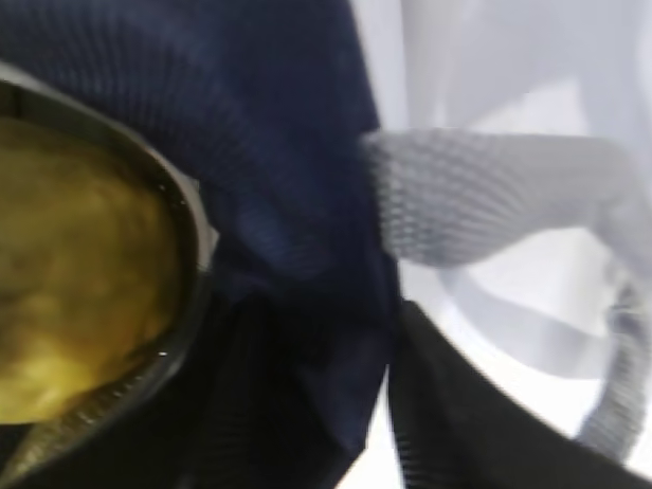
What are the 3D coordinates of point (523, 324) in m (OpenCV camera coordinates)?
(0.064, 0.026, 0.170)

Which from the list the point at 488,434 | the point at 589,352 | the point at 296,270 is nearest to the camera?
the point at 488,434

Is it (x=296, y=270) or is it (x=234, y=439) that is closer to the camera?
(x=234, y=439)

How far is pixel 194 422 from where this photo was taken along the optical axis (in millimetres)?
74

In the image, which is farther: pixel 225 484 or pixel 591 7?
pixel 591 7

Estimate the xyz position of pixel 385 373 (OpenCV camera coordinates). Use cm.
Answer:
(1.4, 2.9, 12.0)

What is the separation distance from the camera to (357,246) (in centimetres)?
12.1

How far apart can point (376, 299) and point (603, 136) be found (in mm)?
81

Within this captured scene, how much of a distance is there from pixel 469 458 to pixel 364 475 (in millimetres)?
175

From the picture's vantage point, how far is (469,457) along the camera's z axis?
64 mm

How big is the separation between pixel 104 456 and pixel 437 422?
44 millimetres

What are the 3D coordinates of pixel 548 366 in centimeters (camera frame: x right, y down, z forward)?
(7.3, 4.0, 17.4)

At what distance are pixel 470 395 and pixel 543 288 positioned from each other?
0.312 ft

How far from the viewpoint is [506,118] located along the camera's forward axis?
0.499ft

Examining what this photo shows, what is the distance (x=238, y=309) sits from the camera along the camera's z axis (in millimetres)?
111

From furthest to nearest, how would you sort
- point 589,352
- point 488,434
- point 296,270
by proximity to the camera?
point 589,352 > point 296,270 > point 488,434

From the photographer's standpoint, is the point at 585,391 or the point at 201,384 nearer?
the point at 201,384

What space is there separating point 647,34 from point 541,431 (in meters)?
0.114

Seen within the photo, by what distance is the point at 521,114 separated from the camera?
150 mm

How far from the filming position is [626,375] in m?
0.167

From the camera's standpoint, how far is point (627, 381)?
0.167 m

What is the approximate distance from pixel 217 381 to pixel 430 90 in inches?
4.42

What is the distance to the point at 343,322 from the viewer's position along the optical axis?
0.415 ft
